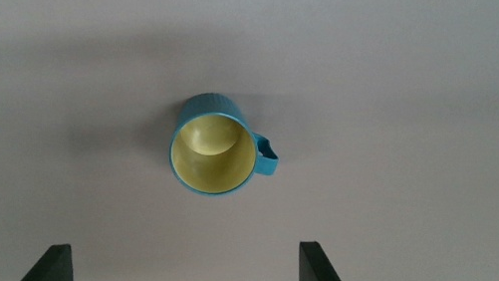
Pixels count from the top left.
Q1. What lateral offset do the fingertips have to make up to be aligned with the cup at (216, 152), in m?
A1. 0.019 meters to the right.

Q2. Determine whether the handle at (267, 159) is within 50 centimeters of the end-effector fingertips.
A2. Yes.

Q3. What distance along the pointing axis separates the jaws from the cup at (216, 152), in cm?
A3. 28.7 centimeters.

